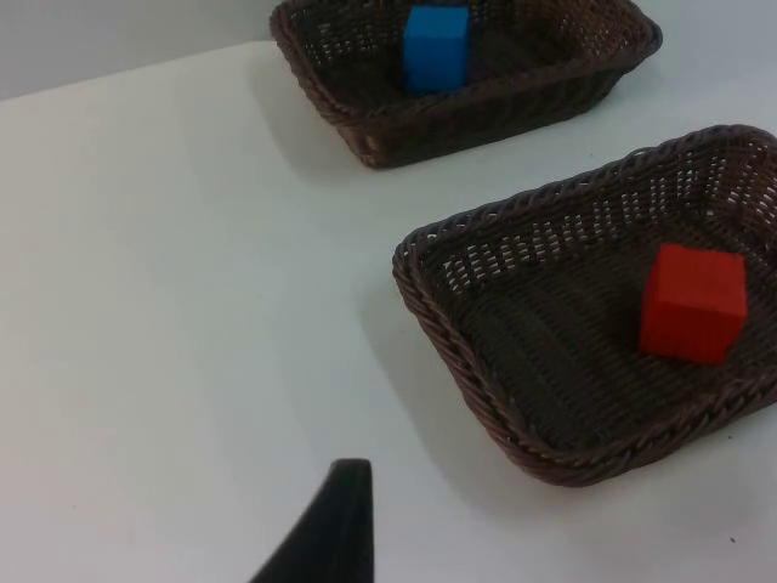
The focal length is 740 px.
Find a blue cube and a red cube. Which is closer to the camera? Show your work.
Blue cube: at (435, 47), depth ≈ 60.7 cm
Red cube: at (693, 304), depth ≈ 42.8 cm
Comparison: 42.8 < 60.7
Closer to the camera: red cube
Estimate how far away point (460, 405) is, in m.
0.460
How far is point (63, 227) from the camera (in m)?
0.570
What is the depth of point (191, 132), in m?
0.644
